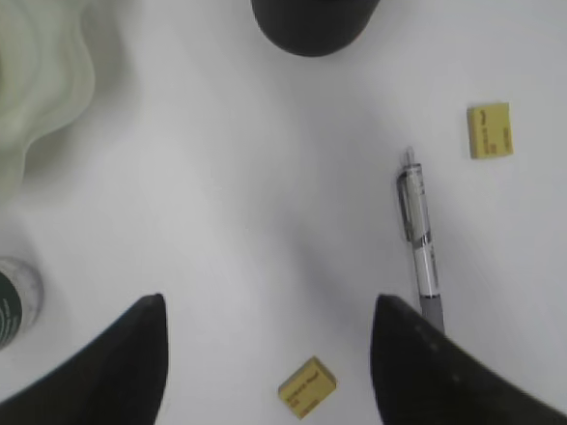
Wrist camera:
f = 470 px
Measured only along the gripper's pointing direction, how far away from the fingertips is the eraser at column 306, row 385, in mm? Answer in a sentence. Projected onto the approach axis, the distance from the fingertips to the eraser at column 306, row 385 comes to 139 mm.
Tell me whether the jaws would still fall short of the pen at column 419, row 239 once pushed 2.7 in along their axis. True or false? true
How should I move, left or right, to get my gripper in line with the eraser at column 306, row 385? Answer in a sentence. With respect to the fingers, the eraser at column 306, row 385 is located on the right.
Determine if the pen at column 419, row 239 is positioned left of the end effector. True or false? false
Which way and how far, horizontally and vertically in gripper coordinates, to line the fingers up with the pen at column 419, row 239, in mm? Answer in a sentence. Aligning the claw with the pen at column 419, row 239 in the gripper frame takes 97 mm to the right and 54 mm down.
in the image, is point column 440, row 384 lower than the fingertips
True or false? True.
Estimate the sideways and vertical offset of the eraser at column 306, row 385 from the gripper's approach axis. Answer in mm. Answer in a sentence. To line the gripper up with the eraser at column 306, row 385 in its own frame, it should move 28 mm to the right and 144 mm down.
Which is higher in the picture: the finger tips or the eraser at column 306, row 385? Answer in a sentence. The finger tips are higher in the picture.
